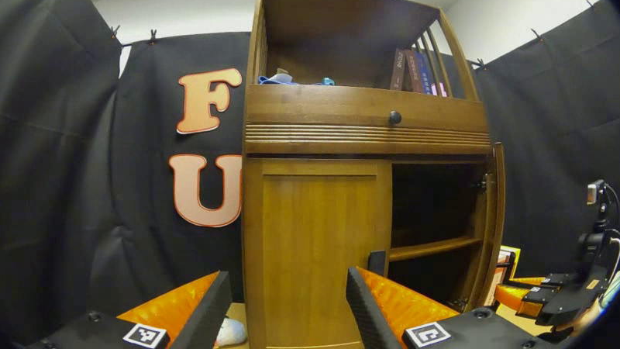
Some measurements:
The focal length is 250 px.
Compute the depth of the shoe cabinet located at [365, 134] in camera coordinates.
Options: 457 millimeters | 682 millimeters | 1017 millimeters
457 millimeters
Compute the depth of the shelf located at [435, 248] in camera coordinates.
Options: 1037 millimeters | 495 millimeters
495 millimeters
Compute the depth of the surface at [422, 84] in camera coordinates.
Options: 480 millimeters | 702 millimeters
702 millimeters
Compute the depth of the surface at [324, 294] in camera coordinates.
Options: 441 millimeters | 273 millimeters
441 millimeters
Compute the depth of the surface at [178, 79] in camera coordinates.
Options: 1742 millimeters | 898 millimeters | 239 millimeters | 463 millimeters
898 millimeters
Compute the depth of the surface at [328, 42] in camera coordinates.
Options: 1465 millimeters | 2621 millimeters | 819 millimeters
819 millimeters
